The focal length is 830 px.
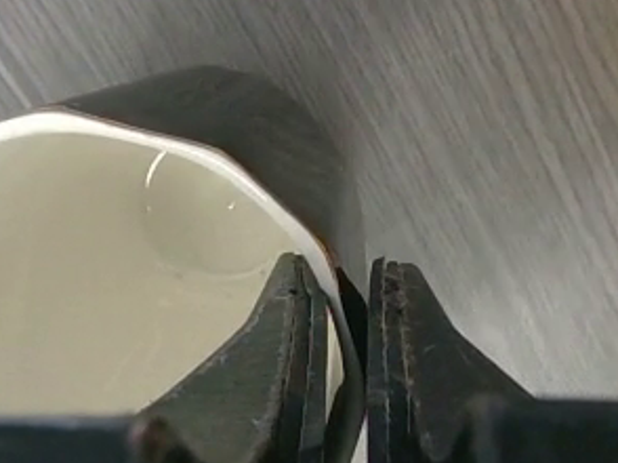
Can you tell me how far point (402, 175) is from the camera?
0.745ft

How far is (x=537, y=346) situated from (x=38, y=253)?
13.9 cm

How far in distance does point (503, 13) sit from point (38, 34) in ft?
0.414

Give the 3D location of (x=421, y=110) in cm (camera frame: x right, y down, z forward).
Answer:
(3.1, -3.3, 22.1)

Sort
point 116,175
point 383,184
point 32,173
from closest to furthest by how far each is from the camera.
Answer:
point 32,173, point 116,175, point 383,184

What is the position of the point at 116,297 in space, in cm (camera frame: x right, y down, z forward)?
(-4.6, 1.6, 20.2)

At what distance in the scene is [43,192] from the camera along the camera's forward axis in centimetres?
17.5

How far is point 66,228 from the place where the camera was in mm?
188

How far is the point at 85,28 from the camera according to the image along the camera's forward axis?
22.7cm

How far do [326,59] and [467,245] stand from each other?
6.5 cm

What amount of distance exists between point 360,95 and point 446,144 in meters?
0.027

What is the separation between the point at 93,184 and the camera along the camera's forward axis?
19.5 centimetres

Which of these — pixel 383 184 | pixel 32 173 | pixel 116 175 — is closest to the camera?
pixel 32 173

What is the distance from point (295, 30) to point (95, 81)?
2.28 inches

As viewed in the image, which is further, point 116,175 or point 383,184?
point 383,184

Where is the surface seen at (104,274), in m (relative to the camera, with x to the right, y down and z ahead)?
(-0.048, 0.010, 0.201)

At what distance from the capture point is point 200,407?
0.272ft

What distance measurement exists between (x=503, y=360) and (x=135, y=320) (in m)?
0.106

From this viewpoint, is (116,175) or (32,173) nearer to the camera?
(32,173)

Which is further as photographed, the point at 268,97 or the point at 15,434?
the point at 268,97

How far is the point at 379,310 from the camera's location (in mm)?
114

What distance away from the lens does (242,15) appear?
0.220 meters

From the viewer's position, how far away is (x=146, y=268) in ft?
0.712
